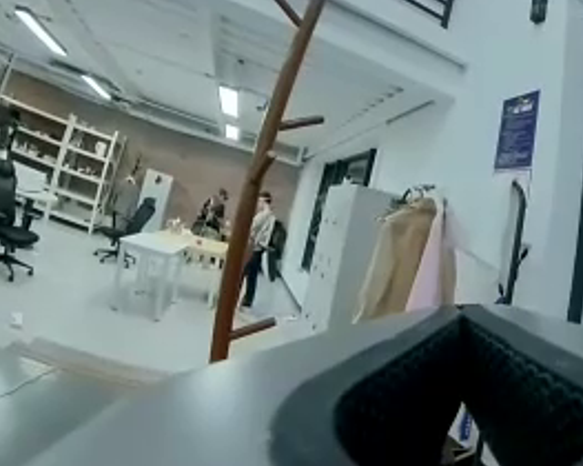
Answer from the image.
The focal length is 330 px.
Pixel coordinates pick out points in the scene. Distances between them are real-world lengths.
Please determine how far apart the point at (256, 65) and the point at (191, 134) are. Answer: approximately 3.89 m
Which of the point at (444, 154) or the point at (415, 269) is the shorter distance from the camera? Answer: the point at (415, 269)
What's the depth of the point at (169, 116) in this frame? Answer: approximately 6.92 m
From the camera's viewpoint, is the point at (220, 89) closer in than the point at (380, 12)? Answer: no
